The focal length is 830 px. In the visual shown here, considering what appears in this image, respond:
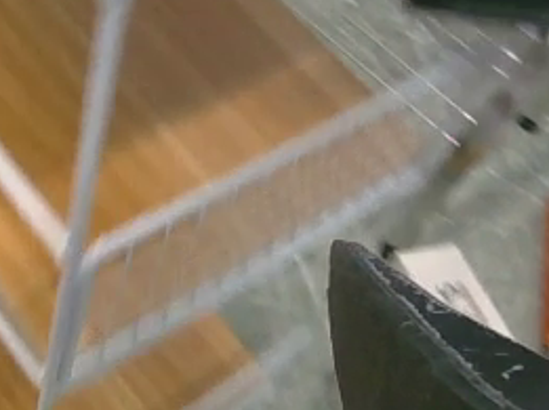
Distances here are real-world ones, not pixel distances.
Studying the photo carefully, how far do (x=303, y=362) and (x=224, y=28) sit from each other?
0.961 ft

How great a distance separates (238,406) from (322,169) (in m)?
0.259

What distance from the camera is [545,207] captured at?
781mm

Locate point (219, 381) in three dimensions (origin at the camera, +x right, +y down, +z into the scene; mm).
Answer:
(-36, 113, 535)

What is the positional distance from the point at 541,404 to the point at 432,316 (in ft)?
0.093

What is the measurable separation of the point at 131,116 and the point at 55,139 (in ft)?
0.109

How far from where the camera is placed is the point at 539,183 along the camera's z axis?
2.616ft

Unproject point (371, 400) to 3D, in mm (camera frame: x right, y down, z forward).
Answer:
(13, 28, 121)

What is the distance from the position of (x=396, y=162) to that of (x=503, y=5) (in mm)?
129

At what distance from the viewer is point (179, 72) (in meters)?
0.333

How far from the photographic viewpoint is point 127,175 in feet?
0.942

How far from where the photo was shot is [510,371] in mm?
92

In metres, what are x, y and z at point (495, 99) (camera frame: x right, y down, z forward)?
(0.148, -0.072, 0.576)

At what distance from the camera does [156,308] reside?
0.284 m

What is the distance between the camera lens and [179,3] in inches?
14.32

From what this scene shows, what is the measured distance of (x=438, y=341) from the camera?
0.099 m

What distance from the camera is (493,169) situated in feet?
2.585
